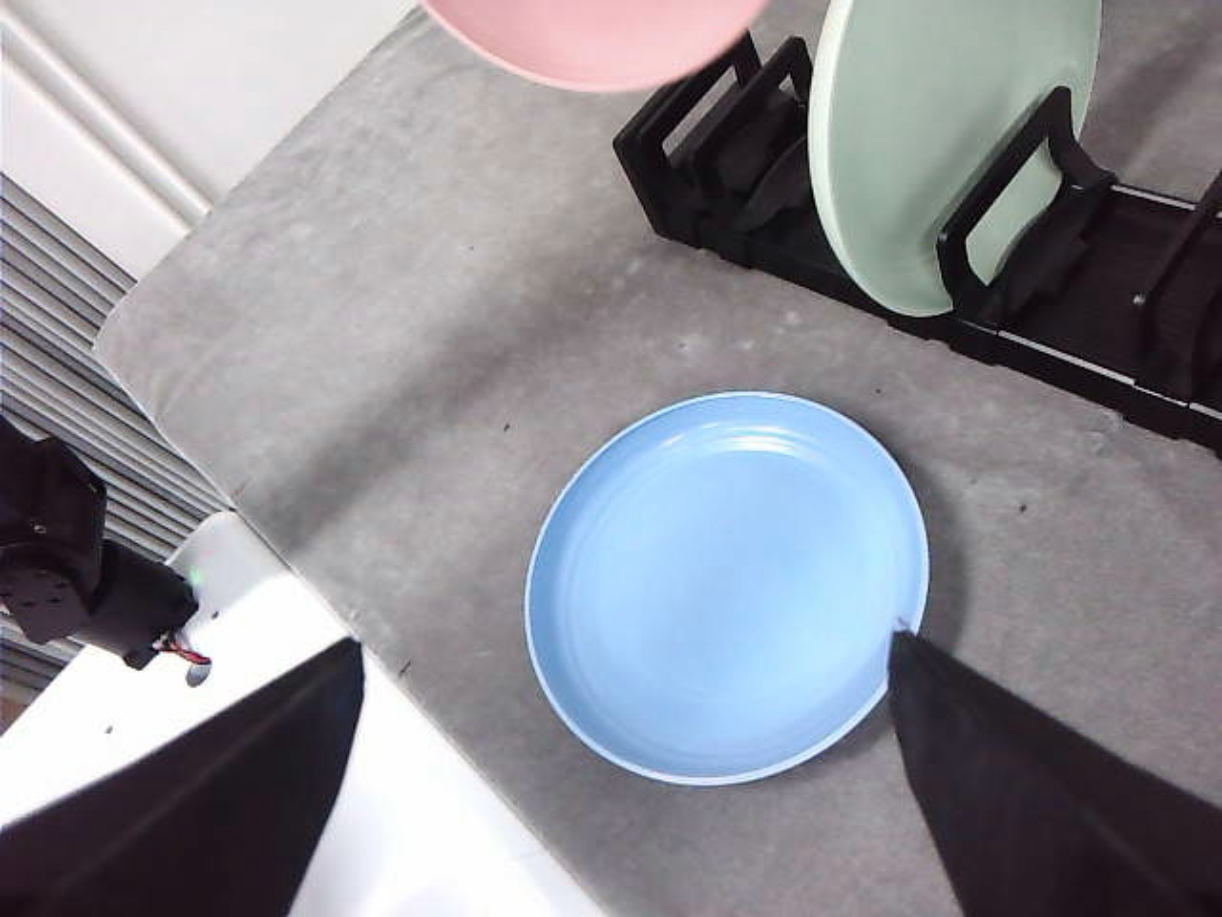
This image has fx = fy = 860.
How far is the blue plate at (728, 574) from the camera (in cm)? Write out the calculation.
Actual size ~ 19.7 cm
Edge pixels: (631, 769), (818, 405)
Size in the image = sqrt((818 - 631)**2 + (769 - 405)**2) = 409 px
Distance = focal length * actual size / size in the image = 860 * 19.7 / 409 = 41.4 cm
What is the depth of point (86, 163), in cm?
134.7
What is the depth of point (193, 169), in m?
1.456
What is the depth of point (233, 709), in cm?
9.9
